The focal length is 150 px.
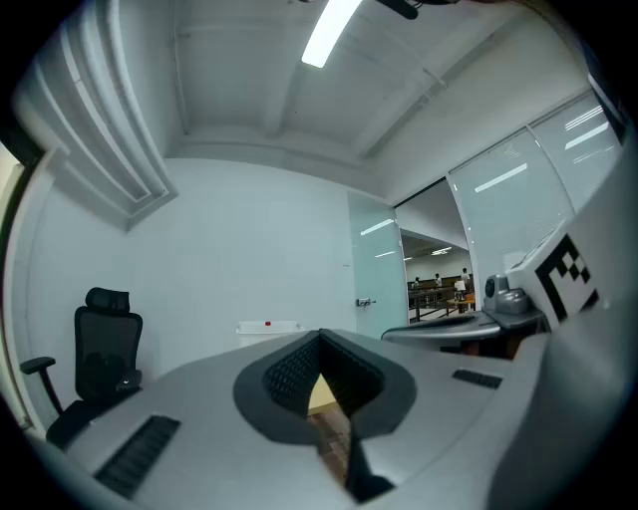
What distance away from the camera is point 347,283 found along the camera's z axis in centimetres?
167.3

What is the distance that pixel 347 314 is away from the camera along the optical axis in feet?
5.220

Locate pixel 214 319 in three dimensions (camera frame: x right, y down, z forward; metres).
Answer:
(-0.899, 0.558, 1.092)

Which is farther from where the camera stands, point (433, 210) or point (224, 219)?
point (433, 210)

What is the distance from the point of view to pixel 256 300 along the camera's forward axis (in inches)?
50.05

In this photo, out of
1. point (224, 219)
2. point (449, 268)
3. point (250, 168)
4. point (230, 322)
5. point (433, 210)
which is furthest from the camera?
point (449, 268)

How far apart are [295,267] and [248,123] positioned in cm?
224.1

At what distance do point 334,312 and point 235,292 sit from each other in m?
0.997

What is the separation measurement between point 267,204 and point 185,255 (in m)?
0.938

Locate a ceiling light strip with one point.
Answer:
[330, 33]

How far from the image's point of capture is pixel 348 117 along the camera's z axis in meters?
1.884

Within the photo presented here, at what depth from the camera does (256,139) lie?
1758 mm

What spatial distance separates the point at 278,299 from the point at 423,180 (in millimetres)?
2434

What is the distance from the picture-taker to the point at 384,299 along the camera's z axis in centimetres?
178.9

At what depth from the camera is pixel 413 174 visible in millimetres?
1937

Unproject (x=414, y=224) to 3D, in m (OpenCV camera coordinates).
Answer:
(1.990, -0.635, 2.812)

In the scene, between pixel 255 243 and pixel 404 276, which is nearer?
pixel 255 243

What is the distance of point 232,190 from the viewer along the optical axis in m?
1.378
